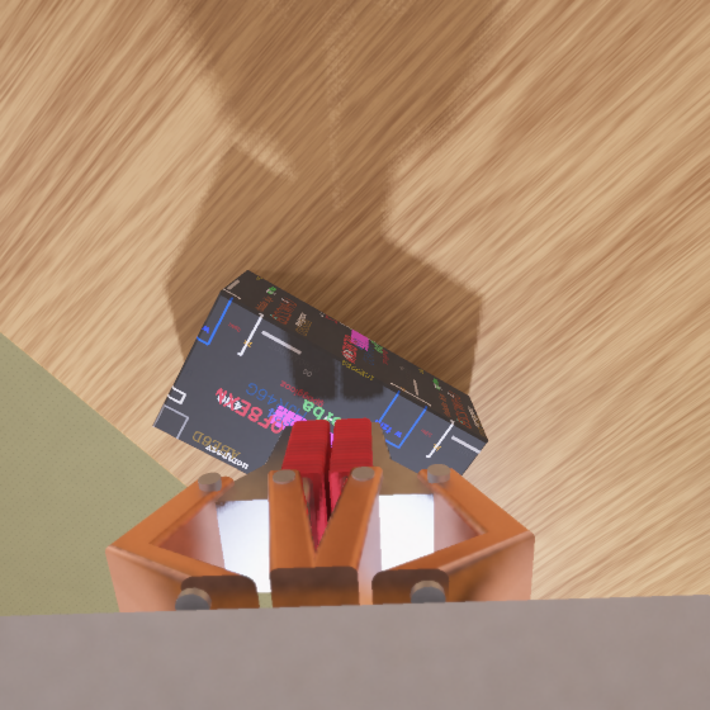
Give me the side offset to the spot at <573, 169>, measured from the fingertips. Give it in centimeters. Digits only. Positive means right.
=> 7
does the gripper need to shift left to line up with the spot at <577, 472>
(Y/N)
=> N.
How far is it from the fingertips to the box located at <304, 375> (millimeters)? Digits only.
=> 27
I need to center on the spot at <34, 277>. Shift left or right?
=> left
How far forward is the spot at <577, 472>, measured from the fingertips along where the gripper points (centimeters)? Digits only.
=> 5
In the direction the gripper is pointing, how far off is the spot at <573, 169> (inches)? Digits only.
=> 2
